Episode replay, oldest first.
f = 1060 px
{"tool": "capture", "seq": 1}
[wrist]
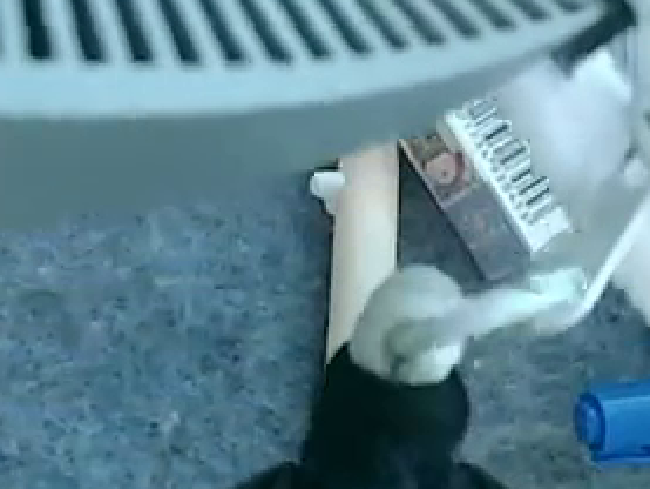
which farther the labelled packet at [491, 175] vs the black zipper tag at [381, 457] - The labelled packet.
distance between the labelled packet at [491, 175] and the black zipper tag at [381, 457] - 9 centimetres.
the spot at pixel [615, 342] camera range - 20 centimetres.
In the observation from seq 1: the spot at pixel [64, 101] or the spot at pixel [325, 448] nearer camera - The spot at pixel [64, 101].
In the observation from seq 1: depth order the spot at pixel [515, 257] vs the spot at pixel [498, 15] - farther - The spot at pixel [515, 257].
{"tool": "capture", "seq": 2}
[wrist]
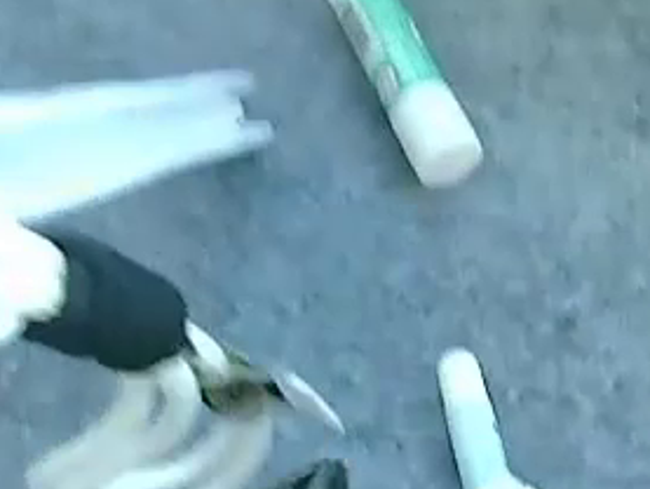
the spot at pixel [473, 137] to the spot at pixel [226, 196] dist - 8 centimetres.
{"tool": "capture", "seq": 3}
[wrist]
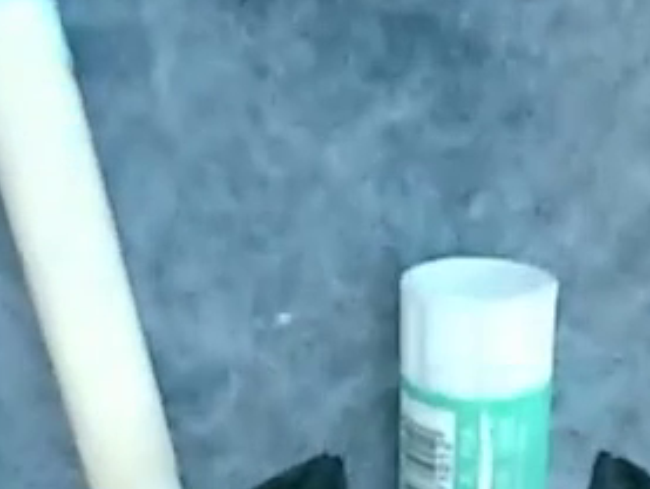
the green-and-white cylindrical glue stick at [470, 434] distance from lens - 13 centimetres.
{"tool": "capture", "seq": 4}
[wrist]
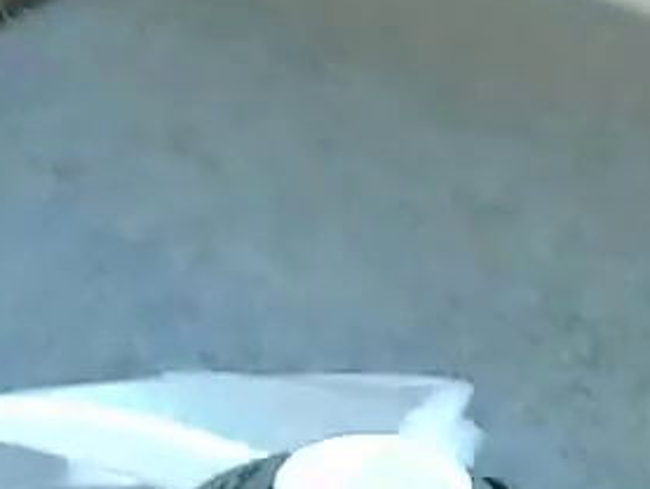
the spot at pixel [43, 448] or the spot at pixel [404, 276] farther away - The spot at pixel [404, 276].
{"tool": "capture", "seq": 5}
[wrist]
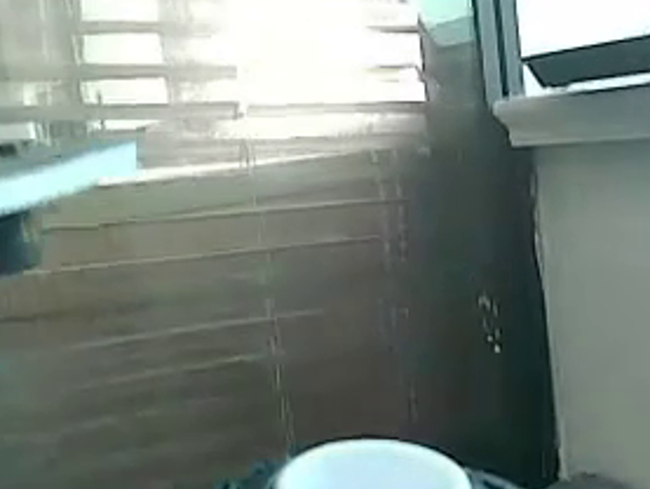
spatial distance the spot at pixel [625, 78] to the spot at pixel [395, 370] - 25 centimetres.
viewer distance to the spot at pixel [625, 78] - 57 centimetres.
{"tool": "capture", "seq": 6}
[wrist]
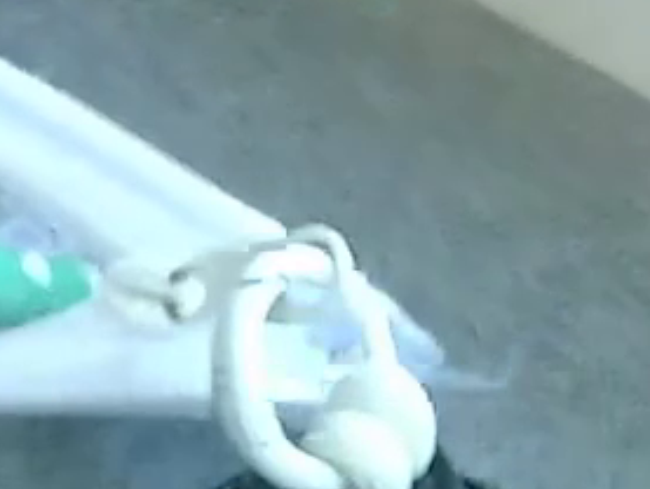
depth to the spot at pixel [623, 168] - 45 centimetres.
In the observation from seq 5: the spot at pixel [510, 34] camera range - 71 centimetres.
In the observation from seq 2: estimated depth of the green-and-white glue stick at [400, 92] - 30 centimetres.
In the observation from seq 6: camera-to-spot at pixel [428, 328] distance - 34 centimetres.
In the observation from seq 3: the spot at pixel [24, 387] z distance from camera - 15 centimetres.
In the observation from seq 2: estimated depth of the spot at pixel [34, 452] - 30 centimetres.
